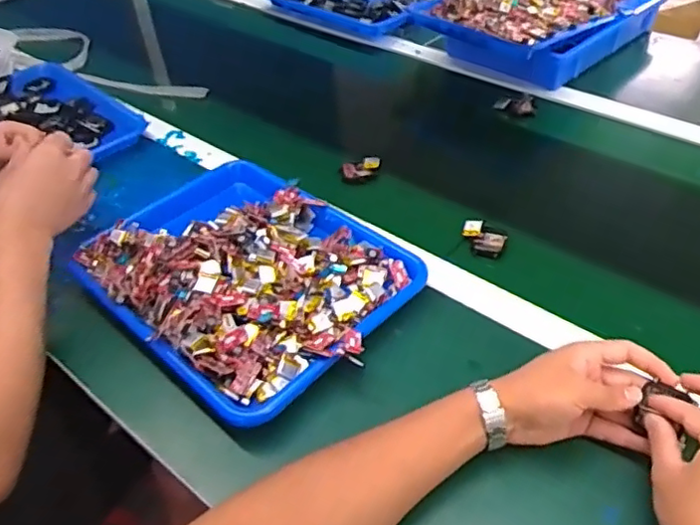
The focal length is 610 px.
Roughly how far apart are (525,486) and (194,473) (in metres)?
0.47

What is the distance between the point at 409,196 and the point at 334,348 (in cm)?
28.8

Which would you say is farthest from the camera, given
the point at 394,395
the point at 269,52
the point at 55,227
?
the point at 269,52

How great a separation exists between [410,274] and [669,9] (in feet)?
6.98

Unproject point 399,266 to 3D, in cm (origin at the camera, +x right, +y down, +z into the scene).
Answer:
(5.1, 0.5, 62.6)

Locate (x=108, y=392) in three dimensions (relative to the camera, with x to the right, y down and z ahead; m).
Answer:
(-0.282, 0.152, 0.738)

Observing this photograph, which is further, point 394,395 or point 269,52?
point 269,52

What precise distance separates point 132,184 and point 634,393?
650 mm

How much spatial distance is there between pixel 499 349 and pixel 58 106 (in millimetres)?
761

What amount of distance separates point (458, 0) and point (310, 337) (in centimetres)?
64.9

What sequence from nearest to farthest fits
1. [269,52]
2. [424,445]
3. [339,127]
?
[424,445] → [269,52] → [339,127]

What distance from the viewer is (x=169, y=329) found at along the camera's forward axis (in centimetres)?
57.0

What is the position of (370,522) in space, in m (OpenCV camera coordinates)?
(0.015, 0.185, 0.434)

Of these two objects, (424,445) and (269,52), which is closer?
(424,445)

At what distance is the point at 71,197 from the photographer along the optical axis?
2.075ft

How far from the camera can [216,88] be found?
3.255 feet

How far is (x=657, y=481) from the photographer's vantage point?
405 millimetres

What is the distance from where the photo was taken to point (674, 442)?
0.42 metres

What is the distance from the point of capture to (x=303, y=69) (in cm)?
90.1

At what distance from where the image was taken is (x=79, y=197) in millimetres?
645

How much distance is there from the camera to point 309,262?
2.119 feet

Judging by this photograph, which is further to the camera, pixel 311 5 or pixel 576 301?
pixel 311 5

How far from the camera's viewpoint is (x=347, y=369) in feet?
1.83
